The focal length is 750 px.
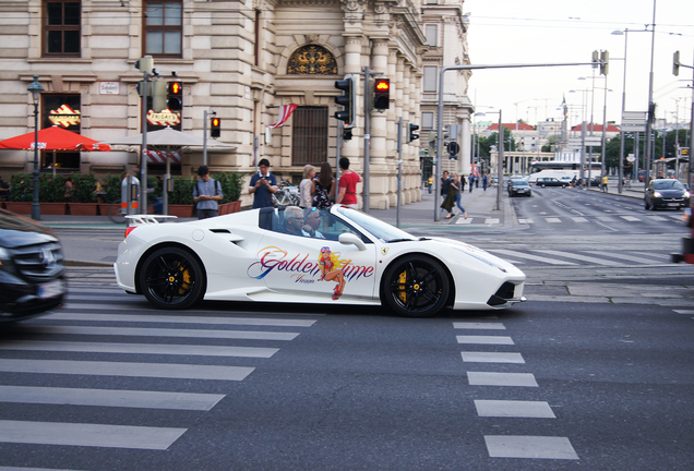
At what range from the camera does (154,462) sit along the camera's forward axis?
4.15 meters

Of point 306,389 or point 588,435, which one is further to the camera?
point 306,389

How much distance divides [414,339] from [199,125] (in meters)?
22.8

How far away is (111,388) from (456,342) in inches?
129

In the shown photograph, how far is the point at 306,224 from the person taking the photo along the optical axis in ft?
29.0

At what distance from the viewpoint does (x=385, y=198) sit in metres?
34.7

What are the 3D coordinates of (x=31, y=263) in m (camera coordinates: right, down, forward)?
(-2.91, 0.26, 6.90)

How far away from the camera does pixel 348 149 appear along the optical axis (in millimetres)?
33281

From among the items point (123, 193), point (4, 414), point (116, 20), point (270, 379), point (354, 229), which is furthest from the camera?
point (116, 20)

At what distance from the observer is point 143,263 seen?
8844mm

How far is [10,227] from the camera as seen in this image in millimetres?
7035

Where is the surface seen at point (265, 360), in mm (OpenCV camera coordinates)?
(-705, 1083, 6492)

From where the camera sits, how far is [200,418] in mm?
4918

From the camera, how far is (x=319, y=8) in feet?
111

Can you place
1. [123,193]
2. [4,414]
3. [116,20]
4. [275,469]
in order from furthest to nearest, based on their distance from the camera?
[116,20]
[123,193]
[4,414]
[275,469]

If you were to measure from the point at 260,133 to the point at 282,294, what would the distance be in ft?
80.8

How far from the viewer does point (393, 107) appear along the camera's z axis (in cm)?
3812

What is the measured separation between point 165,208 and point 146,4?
12.1 meters

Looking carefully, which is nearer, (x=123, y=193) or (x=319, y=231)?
(x=319, y=231)

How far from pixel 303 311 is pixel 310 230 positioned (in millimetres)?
983

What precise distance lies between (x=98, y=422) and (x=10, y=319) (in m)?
2.38

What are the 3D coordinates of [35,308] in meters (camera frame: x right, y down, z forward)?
(-2.86, 0.67, 6.87)

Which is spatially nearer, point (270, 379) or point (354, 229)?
point (270, 379)
